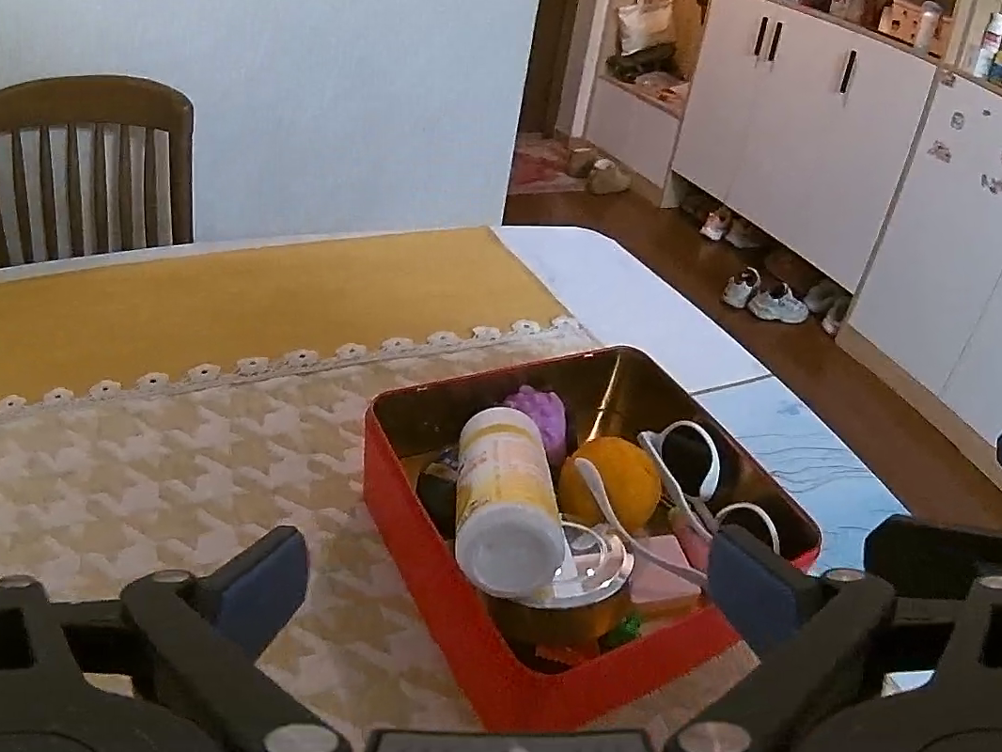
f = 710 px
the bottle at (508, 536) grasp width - 42 millimetres
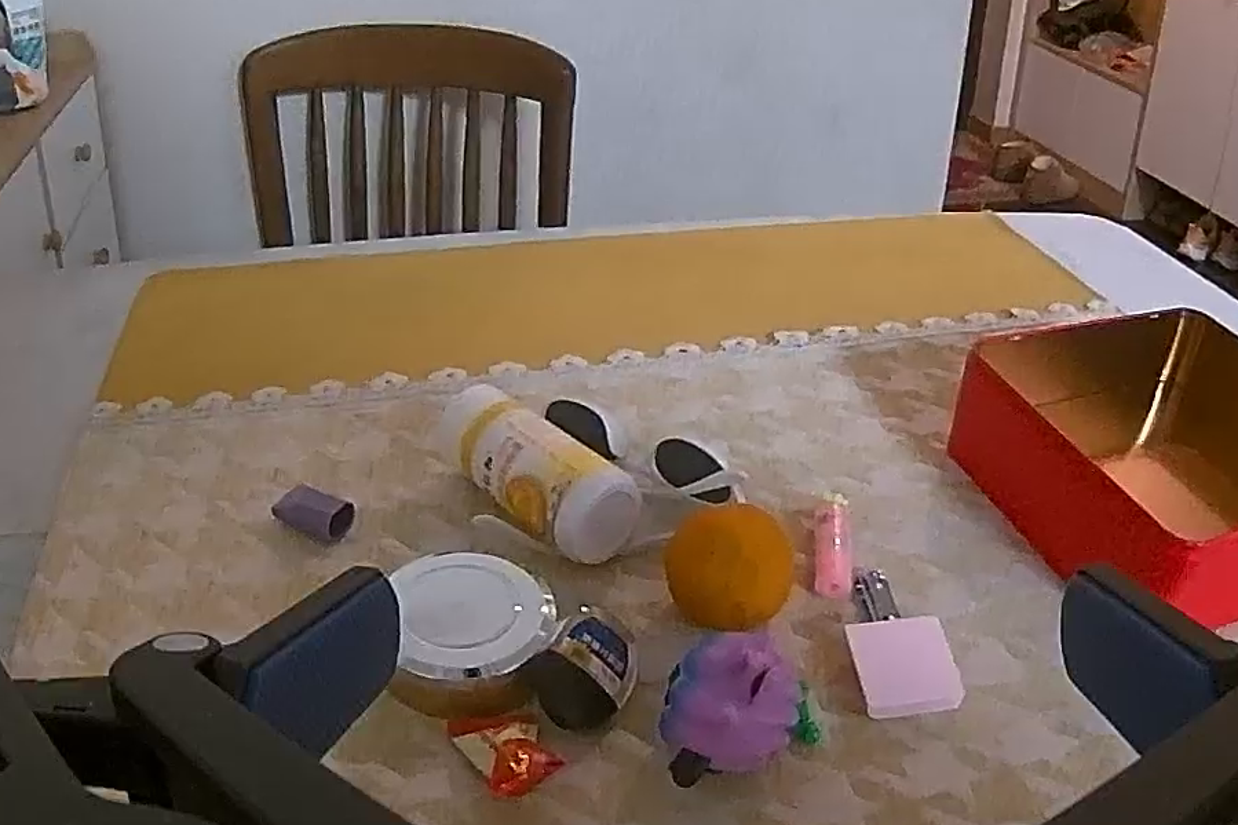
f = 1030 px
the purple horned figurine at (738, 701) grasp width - 51 millimetres
